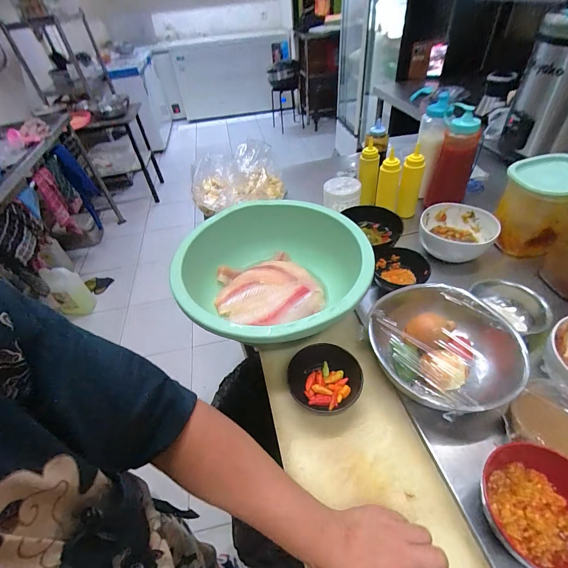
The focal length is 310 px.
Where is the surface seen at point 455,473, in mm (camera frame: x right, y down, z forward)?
(226, 249, 414)

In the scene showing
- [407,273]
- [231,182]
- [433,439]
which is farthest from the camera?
[231,182]

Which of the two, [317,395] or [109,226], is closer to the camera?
[317,395]

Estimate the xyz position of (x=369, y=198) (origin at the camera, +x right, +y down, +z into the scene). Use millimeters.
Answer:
(217, -217, 793)

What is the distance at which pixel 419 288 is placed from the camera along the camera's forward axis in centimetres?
55.8

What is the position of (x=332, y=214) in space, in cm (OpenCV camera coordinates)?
(9.7, -13.9, 63.0)

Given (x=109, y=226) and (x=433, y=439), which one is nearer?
(x=433, y=439)

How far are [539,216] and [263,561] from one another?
1.026 metres

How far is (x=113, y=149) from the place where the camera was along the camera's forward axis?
2.443m

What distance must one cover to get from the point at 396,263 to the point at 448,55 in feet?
4.706

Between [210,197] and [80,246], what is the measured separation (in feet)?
6.548

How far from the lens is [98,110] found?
2324 mm

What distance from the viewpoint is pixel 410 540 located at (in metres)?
0.331

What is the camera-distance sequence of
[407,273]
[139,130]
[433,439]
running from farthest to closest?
[139,130]
[407,273]
[433,439]

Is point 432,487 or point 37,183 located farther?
point 37,183

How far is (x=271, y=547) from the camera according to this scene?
82.2cm

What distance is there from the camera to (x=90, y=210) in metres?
2.188

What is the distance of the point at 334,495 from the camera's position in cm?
40.2

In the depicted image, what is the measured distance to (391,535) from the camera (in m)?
0.334

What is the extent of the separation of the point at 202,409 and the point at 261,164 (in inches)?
23.54

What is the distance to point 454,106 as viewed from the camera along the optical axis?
2.290 ft

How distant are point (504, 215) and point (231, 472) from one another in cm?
68.4

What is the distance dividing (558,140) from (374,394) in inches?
34.89
